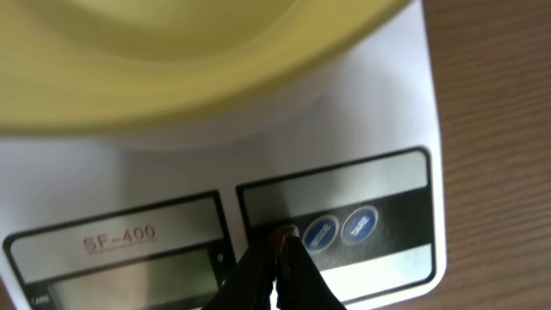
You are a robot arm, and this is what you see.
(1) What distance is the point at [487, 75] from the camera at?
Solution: 11.9 cm.
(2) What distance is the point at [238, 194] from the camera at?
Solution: 9.2 cm.
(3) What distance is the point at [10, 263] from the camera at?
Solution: 8.7 cm.
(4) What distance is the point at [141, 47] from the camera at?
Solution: 9.0 cm.
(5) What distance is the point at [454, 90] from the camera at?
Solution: 11.8 cm.
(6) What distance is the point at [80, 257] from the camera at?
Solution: 8.9 cm.
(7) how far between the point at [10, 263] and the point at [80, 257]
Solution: 2.0 cm.
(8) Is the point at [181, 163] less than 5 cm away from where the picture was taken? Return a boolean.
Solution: False
